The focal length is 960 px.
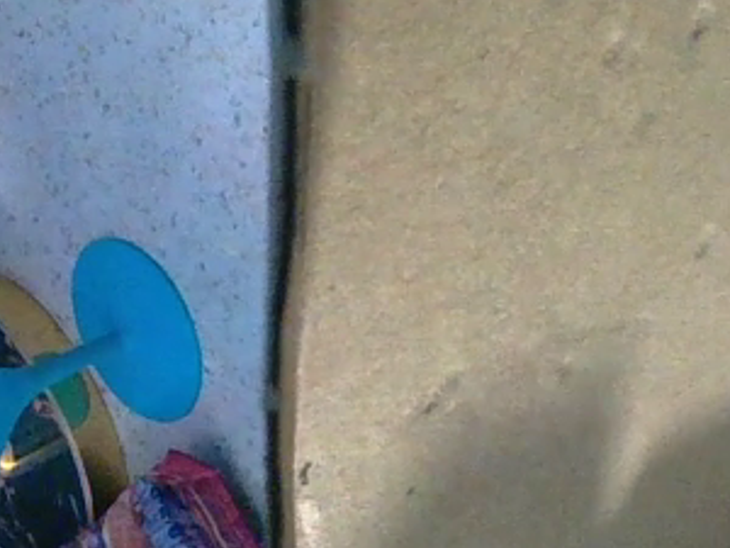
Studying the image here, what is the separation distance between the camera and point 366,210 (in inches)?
3.95

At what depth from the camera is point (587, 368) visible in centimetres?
14.1

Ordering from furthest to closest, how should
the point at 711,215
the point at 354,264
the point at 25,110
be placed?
the point at 25,110 → the point at 711,215 → the point at 354,264

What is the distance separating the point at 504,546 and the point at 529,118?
0.222 ft

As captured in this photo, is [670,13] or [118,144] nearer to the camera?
[670,13]

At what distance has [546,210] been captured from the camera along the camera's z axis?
121 mm

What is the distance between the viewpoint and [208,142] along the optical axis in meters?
0.30

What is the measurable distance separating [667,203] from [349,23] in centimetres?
6.7

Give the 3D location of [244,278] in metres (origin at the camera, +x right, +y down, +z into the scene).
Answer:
(-0.040, 0.002, 0.310)

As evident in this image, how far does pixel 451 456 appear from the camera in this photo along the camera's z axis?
0.13 m

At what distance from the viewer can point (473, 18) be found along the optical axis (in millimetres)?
101

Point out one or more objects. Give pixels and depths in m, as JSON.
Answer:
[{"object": "upright cardboard panel", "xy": [590, 154], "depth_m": 0.122}]

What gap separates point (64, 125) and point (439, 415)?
0.27 m

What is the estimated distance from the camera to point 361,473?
0.377ft

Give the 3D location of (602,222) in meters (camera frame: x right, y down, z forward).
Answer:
(0.031, -0.007, 0.130)

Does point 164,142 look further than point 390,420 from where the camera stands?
Yes

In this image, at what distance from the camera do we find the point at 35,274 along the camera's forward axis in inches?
15.56
